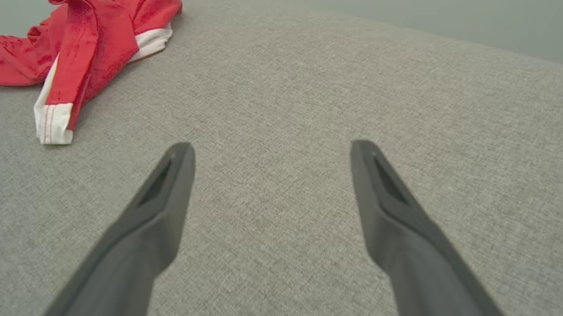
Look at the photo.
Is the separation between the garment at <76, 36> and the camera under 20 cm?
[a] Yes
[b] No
[b] No
